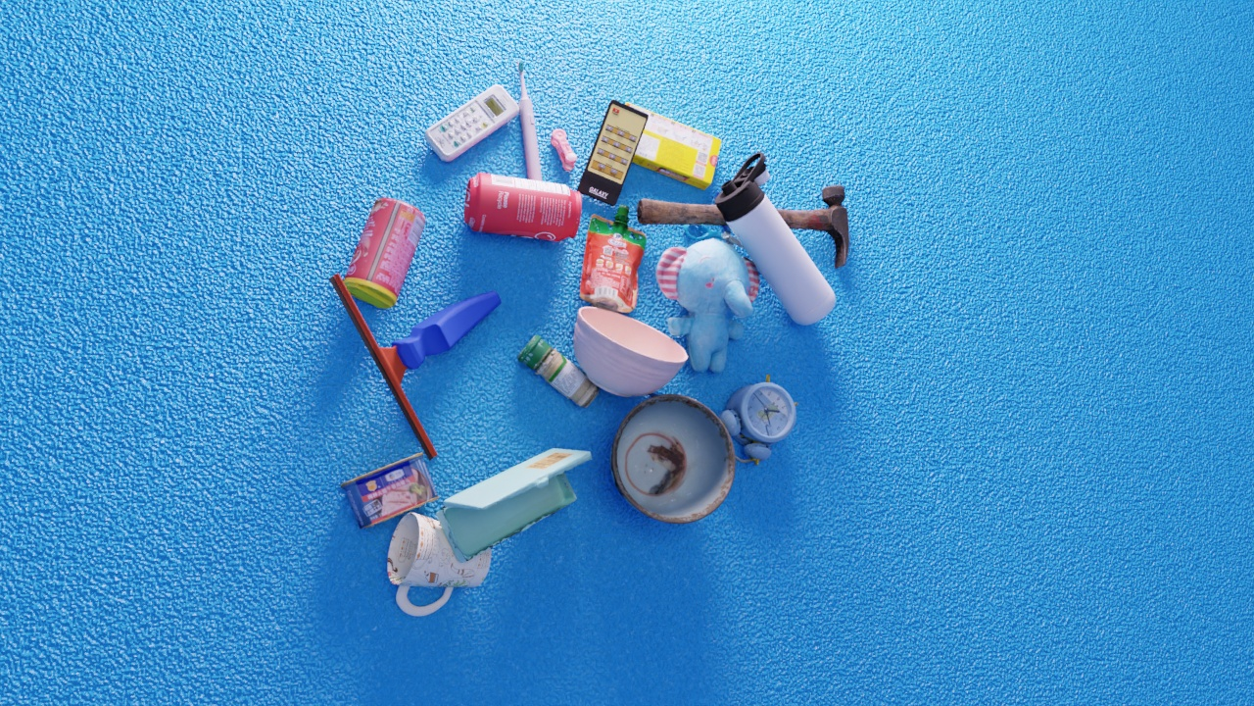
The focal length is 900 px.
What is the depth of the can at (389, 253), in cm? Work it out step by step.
Edges: (404, 202), (365, 302)
Actual span across the line of sight ≈ 13.1 cm
Span in the image = √((404 − 365)² + (302 − 202)²) = 107 px
Depth = focal length × actual span / span in the image = 900 × 13.1 / 107 = 110.2 cm
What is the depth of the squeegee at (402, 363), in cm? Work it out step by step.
Edges: (334, 275), (433, 457)
Actual span across the line of sight ≈ 25.5 cm
Span in the image = √((433 − 334)² + (457 − 275)²) = 207 px
Depth = focal length × actual span / span in the image = 900 × 25.5 / 207 = 110.9 cm
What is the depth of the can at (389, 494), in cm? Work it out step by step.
Edges: (350, 506), (430, 474)
Actual span across the line of sight ≈ 10.0 cm
Span in the image = √((430 − 350)² + (506 − 474)²) = 86 px
Depth = focal length × actual span / span in the image = 900 × 10.0 / 86 = 104.7 cm
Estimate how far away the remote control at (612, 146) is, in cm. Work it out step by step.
Edges: (630, 106), (595, 199)
Actual span across the line of sight ≈ 13.5 cm
Span in the image = √((630 − 595)² + (199 − 106)²) = 99 px
Depth = focal length × actual span / span in the image = 900 × 13.5 / 99 = 122.7 cm
